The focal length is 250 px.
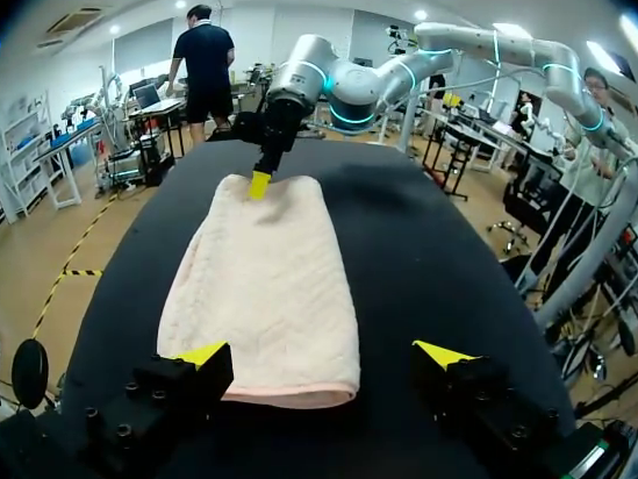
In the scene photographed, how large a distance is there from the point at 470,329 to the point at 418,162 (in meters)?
2.873

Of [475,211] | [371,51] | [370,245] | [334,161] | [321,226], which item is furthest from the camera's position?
[371,51]

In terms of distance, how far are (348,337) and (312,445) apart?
10.7 centimetres

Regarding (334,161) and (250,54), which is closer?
(334,161)

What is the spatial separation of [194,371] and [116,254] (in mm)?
359

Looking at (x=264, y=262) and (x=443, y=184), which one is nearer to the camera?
(x=264, y=262)

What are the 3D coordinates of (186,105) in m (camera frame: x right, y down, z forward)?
(-1.022, -1.061, 1.510)

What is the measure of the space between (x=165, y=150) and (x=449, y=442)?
2.810 m

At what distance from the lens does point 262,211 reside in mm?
350

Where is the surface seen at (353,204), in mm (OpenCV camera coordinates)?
(65, -66, 454)

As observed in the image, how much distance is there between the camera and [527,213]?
4.716 feet

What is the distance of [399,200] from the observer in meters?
0.486

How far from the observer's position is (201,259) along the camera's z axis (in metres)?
0.273

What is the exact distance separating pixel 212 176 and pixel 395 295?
444 mm

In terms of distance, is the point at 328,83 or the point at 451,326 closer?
the point at 451,326

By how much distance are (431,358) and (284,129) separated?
37.1 cm

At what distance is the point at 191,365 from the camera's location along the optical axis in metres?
0.067

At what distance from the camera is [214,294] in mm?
242

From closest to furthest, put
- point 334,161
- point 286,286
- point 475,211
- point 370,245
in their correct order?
point 286,286 → point 370,245 → point 334,161 → point 475,211

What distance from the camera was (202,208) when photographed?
0.401 m

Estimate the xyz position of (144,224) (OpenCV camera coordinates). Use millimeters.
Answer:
(-303, -29, 352)

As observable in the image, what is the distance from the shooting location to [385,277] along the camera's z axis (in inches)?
12.65

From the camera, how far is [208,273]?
0.851 ft
